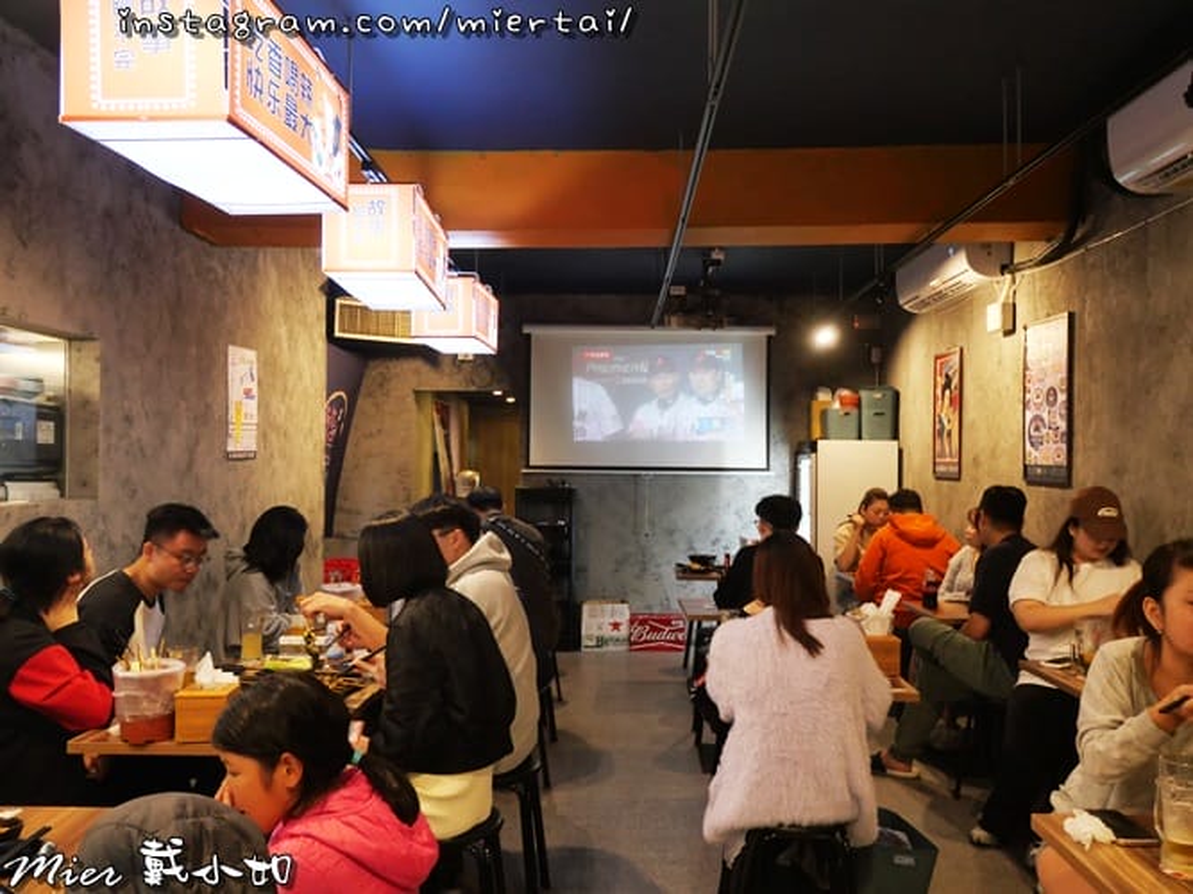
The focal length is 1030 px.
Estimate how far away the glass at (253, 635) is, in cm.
312.0
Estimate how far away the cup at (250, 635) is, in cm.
312.0
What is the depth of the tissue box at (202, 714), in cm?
236.0
